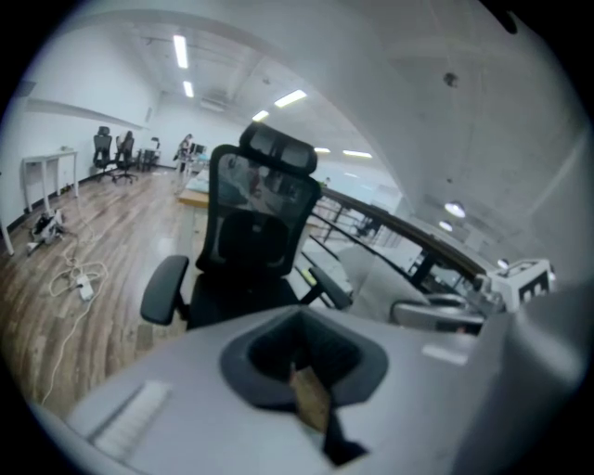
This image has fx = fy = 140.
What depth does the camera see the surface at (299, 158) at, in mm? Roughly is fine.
Estimated at 594 mm.

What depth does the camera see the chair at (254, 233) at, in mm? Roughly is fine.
Estimated at 597 mm.

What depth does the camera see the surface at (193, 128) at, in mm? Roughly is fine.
Estimated at 3434 mm.

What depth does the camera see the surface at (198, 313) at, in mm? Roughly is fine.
Estimated at 390 mm.

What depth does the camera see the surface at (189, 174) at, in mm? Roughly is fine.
Estimated at 3857 mm.

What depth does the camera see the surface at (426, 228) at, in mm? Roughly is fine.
Estimated at 4947 mm.

